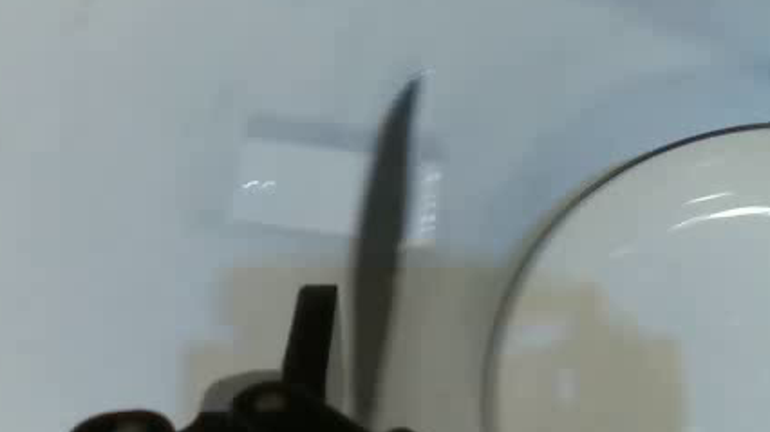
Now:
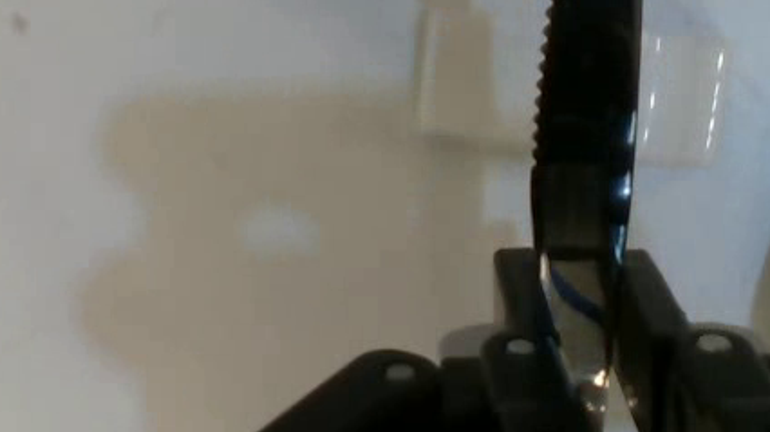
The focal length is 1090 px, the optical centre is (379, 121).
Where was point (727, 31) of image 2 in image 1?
[459, 150]
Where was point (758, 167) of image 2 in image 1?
[480, 249]
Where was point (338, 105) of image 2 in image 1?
[187, 201]
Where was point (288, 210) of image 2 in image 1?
[148, 278]
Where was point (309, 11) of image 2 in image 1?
[169, 132]
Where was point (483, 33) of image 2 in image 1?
[289, 149]
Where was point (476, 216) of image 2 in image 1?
[281, 284]
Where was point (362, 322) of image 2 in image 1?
[197, 364]
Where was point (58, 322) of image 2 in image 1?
out of view
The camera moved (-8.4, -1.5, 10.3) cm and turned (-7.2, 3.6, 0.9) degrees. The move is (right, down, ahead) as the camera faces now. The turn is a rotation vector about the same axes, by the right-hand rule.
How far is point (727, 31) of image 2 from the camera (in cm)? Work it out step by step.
Match in image 1: (459, 150)
Lens distortion: small
With the camera's turn undone = (459, 150) rotated by (7.2, -3.6, -0.9) degrees = (390, 12)
Parallax in x = 390 - 727 = -337 px
Pixels from centre = 390 - 379 = 11 px
Depth = (focal length × move right - pixels from centre × move ahead) / parallax = (1090 × (-8.4) - 11 × 10.3) / (-337) = (-9156 - 113.3) / (-337) = -9269.3 / (-337) = 27.5 cm
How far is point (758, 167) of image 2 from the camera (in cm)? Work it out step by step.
Match in image 1: (480, 249)
Lens distortion: small
With the camera's turn undone = (480, 249) rotated by (7.2, -3.6, -0.9) degrees = (412, 110)
Parallax in x = 412 - 758 = -346 px
Pixels from centre = 412 - 379 = 33 px
Depth = (focal length × move right - pixels from centre × move ahead) / parallax = (1090 × (-8.4) - 33 × 10.3) / (-346) = (-9156 - 339.9) / (-346) = -9495.9 / (-346) = 27.4 cm
